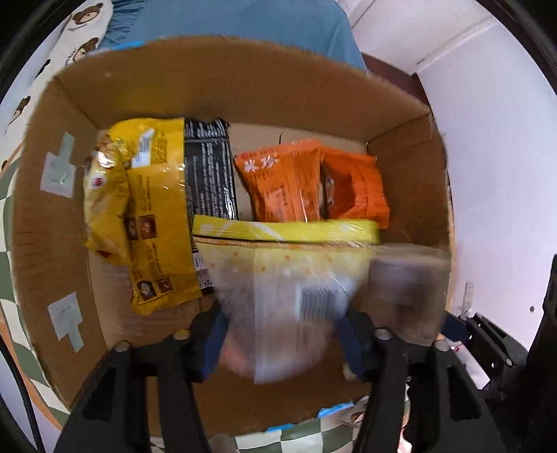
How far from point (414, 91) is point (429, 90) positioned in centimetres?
27.7

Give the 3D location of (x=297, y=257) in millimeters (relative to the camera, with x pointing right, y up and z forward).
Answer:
(8, -9, 92)

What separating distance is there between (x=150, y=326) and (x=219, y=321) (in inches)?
5.52

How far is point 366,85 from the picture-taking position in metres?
0.123

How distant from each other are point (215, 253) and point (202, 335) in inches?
1.49

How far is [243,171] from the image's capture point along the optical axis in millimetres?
168

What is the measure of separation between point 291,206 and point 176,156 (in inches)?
3.90

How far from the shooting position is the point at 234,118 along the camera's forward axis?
6.55 inches

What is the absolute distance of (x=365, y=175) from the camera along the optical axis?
0.652 ft

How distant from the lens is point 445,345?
0.219 ft

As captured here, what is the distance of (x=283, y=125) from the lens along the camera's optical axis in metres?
0.187

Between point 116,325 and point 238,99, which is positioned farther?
point 116,325

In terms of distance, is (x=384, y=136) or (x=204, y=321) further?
(x=384, y=136)

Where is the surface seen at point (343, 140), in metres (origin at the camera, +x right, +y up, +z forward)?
(0.072, 0.106, 0.216)

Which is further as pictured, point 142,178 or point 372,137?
point 372,137

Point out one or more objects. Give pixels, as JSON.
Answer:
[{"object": "box", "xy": [243, 87]}]

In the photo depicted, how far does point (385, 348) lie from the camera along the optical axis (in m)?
0.065

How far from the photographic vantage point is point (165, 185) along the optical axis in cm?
13.5
